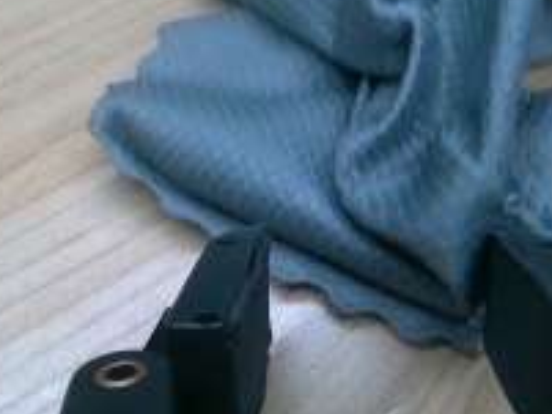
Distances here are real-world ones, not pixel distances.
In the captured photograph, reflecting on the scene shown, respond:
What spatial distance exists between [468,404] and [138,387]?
0.07 metres

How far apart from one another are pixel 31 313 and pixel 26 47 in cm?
8.3

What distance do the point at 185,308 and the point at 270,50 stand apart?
91mm

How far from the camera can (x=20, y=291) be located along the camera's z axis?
0.407ft

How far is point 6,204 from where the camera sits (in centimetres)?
13.8

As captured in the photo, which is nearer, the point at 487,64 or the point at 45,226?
the point at 487,64

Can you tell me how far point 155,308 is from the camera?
120 mm

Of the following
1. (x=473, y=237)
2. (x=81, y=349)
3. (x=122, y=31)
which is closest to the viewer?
(x=473, y=237)

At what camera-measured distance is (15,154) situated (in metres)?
0.15

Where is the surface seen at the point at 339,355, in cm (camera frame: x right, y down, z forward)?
(1.2, 2.8, 11.1)

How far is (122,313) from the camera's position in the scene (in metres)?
0.12

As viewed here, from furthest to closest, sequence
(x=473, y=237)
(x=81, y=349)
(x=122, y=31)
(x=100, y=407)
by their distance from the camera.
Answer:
(x=122, y=31)
(x=81, y=349)
(x=473, y=237)
(x=100, y=407)

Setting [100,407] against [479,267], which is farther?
[479,267]

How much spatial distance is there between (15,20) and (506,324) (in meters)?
0.16

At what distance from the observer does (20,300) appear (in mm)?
123

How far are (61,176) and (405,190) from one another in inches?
3.25

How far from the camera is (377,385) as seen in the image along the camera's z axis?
107 millimetres

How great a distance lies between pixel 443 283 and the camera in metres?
0.10

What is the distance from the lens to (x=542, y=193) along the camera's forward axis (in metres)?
0.12

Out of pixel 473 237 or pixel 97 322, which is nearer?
pixel 473 237

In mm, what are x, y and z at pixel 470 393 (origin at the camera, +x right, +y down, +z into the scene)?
(36, 34, 105)

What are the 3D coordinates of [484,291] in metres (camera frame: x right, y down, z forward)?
(0.034, 0.014, 0.094)
